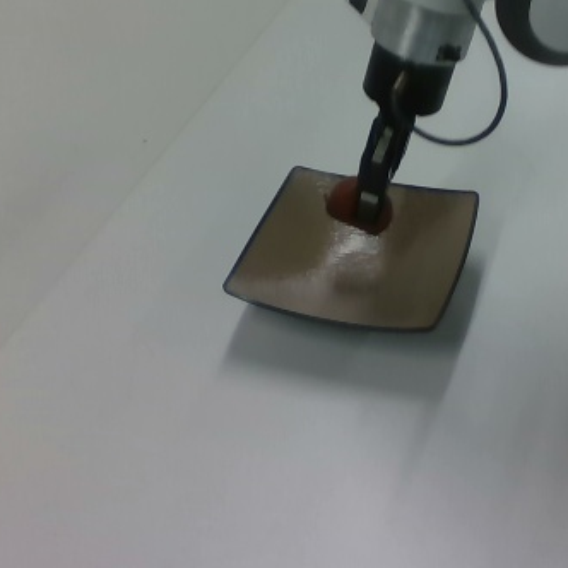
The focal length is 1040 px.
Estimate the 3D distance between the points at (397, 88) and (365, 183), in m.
0.100
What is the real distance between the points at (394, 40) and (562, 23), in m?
0.163
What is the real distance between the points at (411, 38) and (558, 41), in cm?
14.2
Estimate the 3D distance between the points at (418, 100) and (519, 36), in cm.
14.0
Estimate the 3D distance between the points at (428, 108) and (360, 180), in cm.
8.9
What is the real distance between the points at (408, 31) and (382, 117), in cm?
8.6
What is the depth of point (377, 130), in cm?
91.2
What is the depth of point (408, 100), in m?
0.897
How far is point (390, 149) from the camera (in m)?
0.924
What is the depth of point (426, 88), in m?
0.892
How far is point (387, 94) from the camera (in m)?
0.899
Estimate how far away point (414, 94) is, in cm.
89.4
